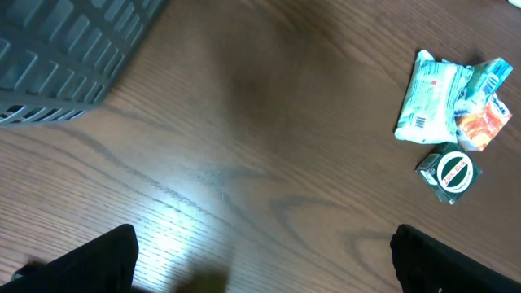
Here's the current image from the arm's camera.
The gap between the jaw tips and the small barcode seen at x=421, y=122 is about thirty-three centimetres.
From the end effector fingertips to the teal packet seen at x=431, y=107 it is thirty-four centimetres.
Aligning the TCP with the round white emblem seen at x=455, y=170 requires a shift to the right.
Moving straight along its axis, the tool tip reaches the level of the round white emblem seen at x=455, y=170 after twenty-three centimetres.
